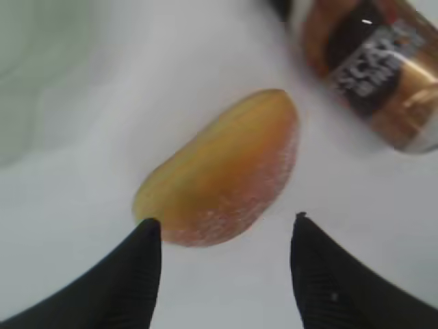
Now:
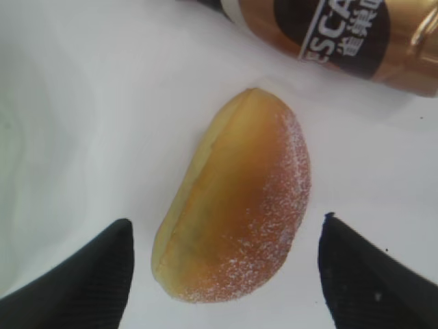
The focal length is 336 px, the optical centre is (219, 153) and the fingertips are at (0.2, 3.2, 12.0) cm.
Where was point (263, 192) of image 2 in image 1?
[256, 169]
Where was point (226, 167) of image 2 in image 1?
[237, 139]
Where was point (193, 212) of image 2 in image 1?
[195, 164]
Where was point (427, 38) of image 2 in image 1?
[418, 106]
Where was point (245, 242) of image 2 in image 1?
[226, 201]
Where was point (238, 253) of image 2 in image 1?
[216, 208]
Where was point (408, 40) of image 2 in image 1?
[402, 102]
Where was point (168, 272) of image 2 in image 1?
[151, 205]
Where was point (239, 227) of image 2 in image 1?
[226, 188]
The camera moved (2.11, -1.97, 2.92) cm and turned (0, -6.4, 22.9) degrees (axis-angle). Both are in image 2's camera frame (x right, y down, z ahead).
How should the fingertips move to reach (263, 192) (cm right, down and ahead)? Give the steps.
Match in image 1: (256, 169)
Lens distortion: small
Corrected for the turn = (256, 169) rotated by (0, 6.4, -22.9) degrees = (297, 146)
Parallax in y = 146 - 192 = -46 px
Pixels from centre = 146 - 153 = -7 px
Depth = (focal length * move down - pixels from centre * move ahead) / parallax = (336 * (-1.97) - (-7) * 2.92) / (-46) = (-661.92 - (-20.44)) / (-46) = -641.48 / (-46) = 13.9 cm
Right of the camera = (x - centre x) * depth / focal length = (263 - 219) * 13.9 / 336 = 1.8 cm
Down from the camera = (y - centre y) * depth / focal length = (192 - 153) * 13.9 / 336 = 1.6 cm
From the fingertips = (right, down, depth) - fingertips = (1.8, 1.6, 13.9) - (0.2, 3.2, 12.0) = (1.6, -1.6, 1.9) cm
Between the fingers? no
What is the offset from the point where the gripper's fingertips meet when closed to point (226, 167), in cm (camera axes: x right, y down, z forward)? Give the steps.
Match in image 1: (237, 139)
Lens distortion: small
Corrected for the turn = (237, 139) rotated by (0, 6.4, -22.9) degrees = (267, 125)
Parallax in y = 125 - 167 = -42 px
Pixels from centre = 125 - 153 = -28 px
Depth = (focal length * move down - pixels from centre * move ahead) / parallax = (336 * (-1.97) - (-28) * 2.92) / (-42) = (-661.92 - (-81.76)) / (-42) = -580.16 / (-42) = 13.8 cm
Right of the camera = (x - centre x) * depth / focal length = (226 - 219) * 13.8 / 336 = 0.3 cm
Down from the camera = (y - centre y) * depth / focal length = (167 - 153) * 13.8 / 336 = 0.6 cm
From the fingertips = (right, down, depth) - fingertips = (0.3, 0.6, 13.8) - (0.2, 3.2, 12.0) = (0.1, -2.6, 1.8) cm
Between the fingers? no
